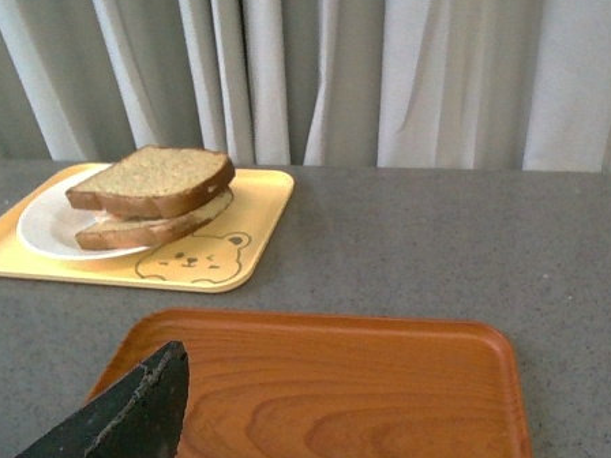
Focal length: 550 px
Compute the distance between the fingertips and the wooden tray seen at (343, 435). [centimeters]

Roughly 29.0 centimetres.

